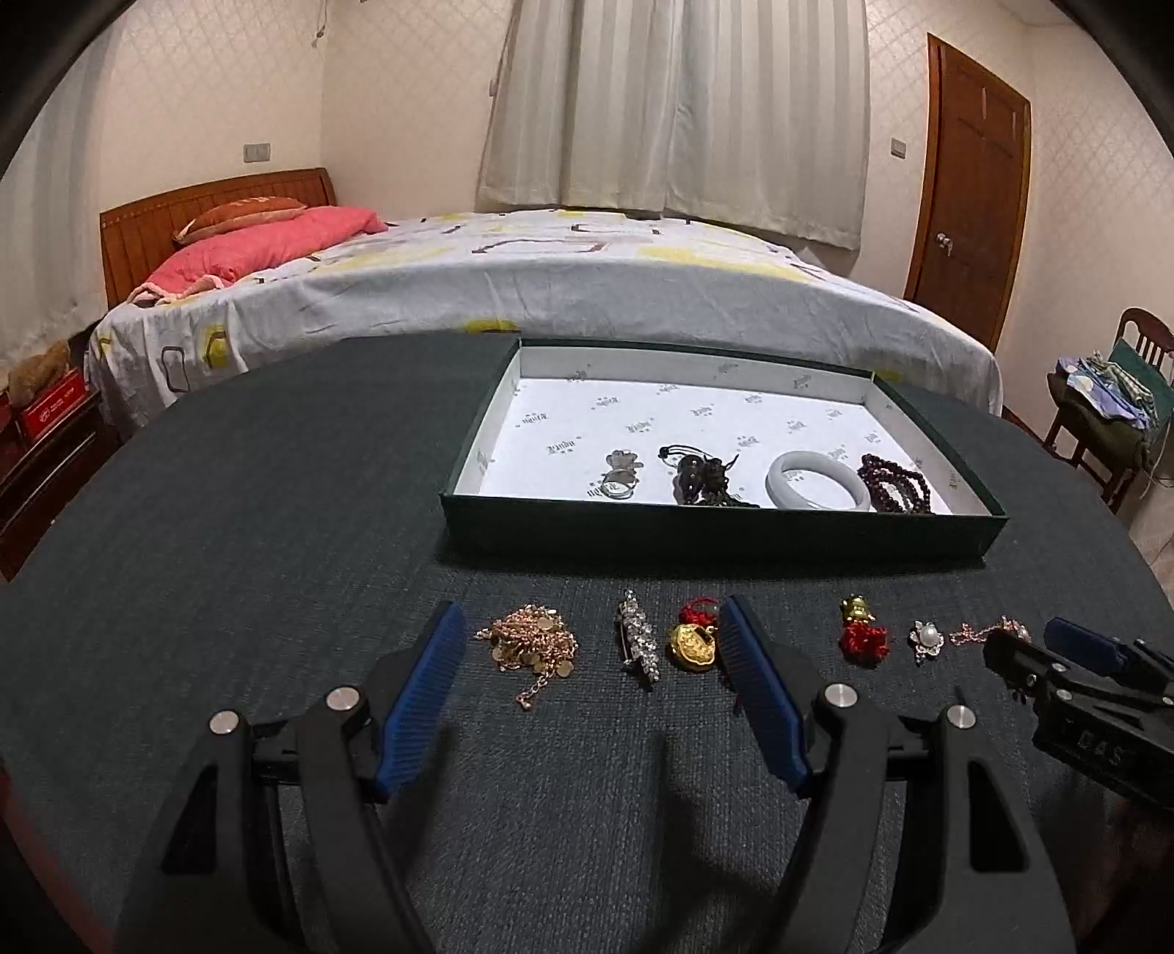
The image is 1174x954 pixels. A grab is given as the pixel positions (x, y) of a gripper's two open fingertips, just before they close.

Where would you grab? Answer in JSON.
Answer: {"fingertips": [[588, 470], [654, 468]]}

